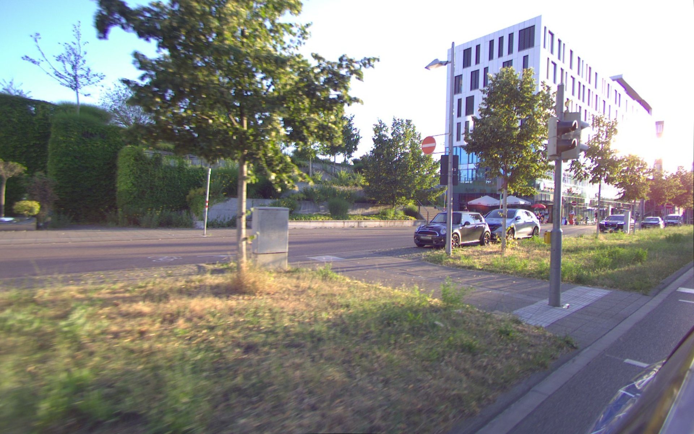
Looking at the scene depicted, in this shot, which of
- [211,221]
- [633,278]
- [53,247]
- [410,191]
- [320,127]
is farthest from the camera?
[410,191]

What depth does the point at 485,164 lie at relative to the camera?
13.5 meters

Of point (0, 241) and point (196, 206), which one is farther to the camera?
point (196, 206)

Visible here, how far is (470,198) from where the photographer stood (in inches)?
2356

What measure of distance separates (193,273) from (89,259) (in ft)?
11.9

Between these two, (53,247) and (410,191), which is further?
(410,191)

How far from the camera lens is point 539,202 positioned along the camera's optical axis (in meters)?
44.2

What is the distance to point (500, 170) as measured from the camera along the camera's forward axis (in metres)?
12.7

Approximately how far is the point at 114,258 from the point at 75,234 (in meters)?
6.09

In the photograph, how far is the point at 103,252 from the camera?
33.1 ft

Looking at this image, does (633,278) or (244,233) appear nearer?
(244,233)

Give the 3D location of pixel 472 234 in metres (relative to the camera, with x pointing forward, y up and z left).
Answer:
(13.97, -0.82, -5.06)

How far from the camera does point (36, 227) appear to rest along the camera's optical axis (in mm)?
15278

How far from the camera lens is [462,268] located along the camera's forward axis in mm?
9452

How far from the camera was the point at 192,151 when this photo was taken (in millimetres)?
5694

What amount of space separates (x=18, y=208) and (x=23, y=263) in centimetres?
812

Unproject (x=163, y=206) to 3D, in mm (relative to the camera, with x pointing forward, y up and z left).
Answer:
(20121, 354, 10006)

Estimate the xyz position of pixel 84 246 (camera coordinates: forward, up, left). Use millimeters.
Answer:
(11011, -996, 7901)

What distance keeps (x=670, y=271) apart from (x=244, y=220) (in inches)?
412

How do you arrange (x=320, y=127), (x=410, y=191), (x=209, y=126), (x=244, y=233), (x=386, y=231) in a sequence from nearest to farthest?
(x=320, y=127)
(x=209, y=126)
(x=244, y=233)
(x=386, y=231)
(x=410, y=191)

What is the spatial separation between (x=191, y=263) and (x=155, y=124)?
16.7 feet

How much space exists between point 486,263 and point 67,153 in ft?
71.7

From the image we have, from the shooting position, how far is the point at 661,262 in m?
10.0
